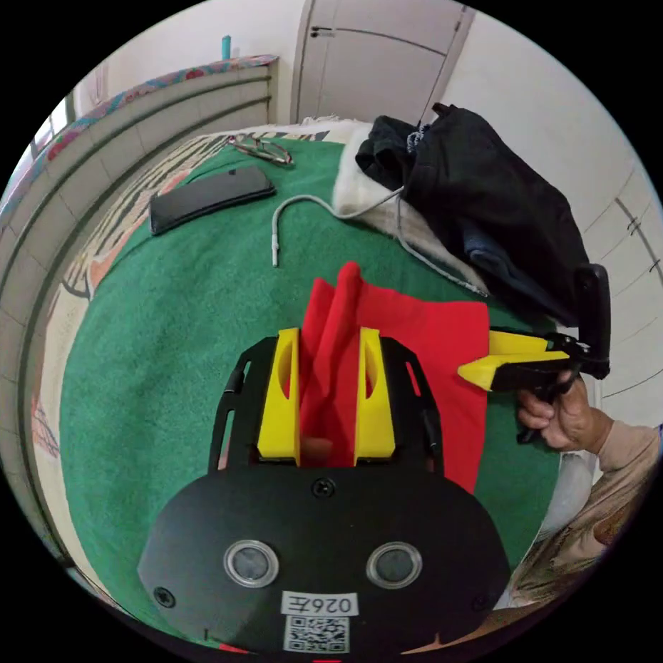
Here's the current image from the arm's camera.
Operator: So how far away from us is the spot at [242, 207] in this picture? In inches, please.
Robot: 8.9 in.
Operator: How far is the spot at [165, 275] from where the picture was taken? In inches, please.
Robot: 6.8 in.
Operator: Which of these two is further from the camera: the spot at [341, 204], the spot at [492, 224]?
Robot: The spot at [341, 204].
Operator: Guess how far the spot at [386, 438] is from the lens. In inches, please.
Robot: 2.6 in.
Operator: Looking at this photo, what's the depth of the spot at [477, 266]? In inches, please.
Robot: 8.3 in.
Operator: Find the depth of the spot at [495, 418]. In inches, please.
Robot: 6.9 in.
